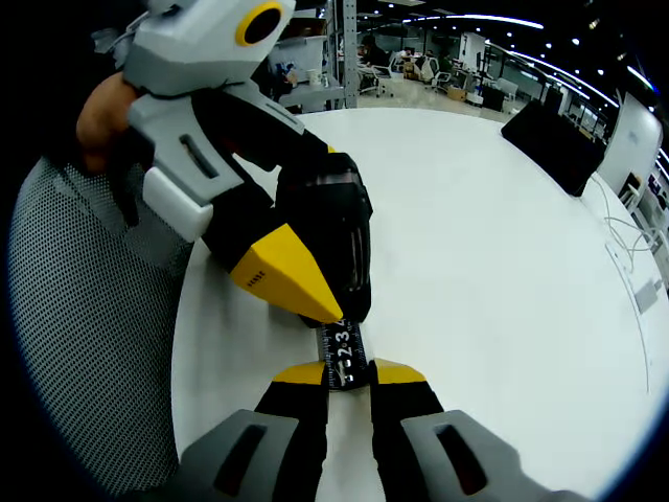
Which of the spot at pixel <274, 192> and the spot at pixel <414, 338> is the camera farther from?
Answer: the spot at pixel <274, 192>
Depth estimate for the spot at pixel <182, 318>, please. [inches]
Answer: 5.5 in
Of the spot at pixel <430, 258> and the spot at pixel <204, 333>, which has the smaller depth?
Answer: the spot at pixel <204, 333>
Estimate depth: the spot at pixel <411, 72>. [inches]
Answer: 135.9 in
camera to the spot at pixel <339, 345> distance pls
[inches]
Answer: 4.4 in
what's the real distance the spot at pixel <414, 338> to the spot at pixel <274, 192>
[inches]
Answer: 7.7 in
